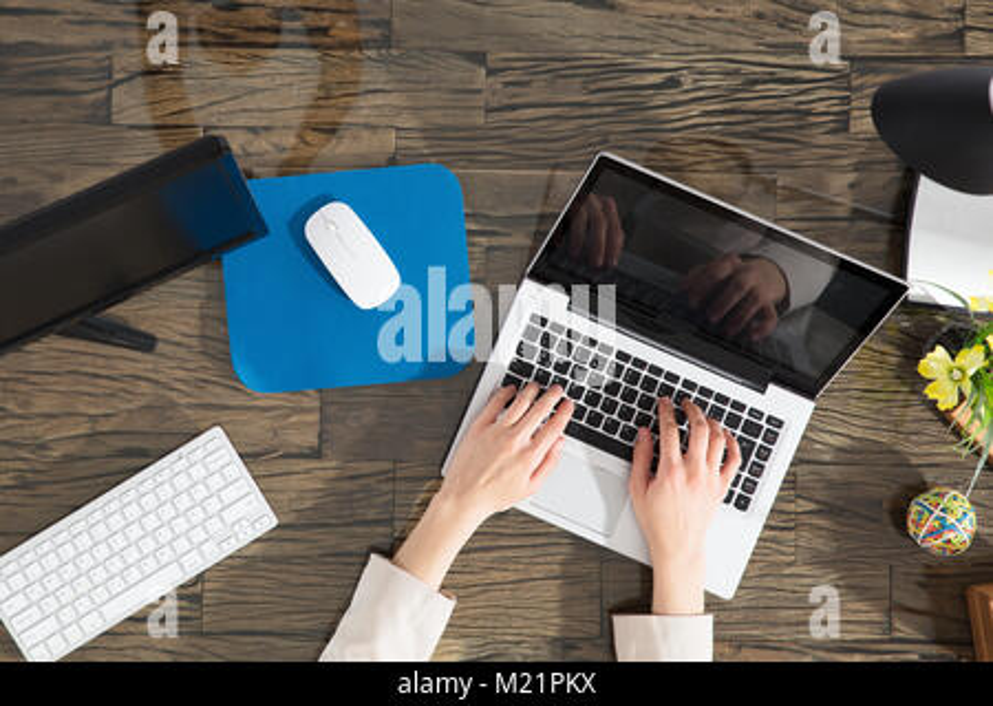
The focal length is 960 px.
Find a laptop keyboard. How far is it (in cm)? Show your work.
Pixel: (634, 400)
Endpoints: (517, 347), (769, 457)
Apparent size = sqrt((769 - 517)**2 + (457 - 347)**2) = 275 px
Physical size ~ 27.0 cm
Depth = focal length * physical size / apparent size = 960 * 27.0 / 275 = 94.3 cm
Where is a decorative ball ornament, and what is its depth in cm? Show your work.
Pixel: (941, 521)
Endpoints: (914, 499), (969, 543)
Apparent size = sqrt((969 - 914)**2 + (543 - 499)**2) = 70 px
Physical size ~ 6.8 cm
Depth = focal length * physical size / apparent size = 960 * 6.8 / 70 = 93.3 cm
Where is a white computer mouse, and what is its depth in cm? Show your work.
Pixel: (351, 254)
Endpoints: (318, 210), (387, 301)
Apparent size = sqrt((387 - 318)**2 + (301 - 210)**2) = 114 px
Physical size ~ 11.0 cm
Depth = focal length * physical size / apparent size = 960 * 11.0 / 114 = 92.6 cm
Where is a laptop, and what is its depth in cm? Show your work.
Pixel: (676, 338)
Endpoints: (517, 506), (791, 232)
Apparent size = sqrt((791 - 517)**2 + (506 - 232)**2) = 387 px
Physical size ~ 37.4 cm
Depth = focal length * physical size / apparent size = 960 * 37.4 / 387 = 92.8 cm
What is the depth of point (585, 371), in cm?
94.2
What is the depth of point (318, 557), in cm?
95.4
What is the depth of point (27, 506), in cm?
94.4
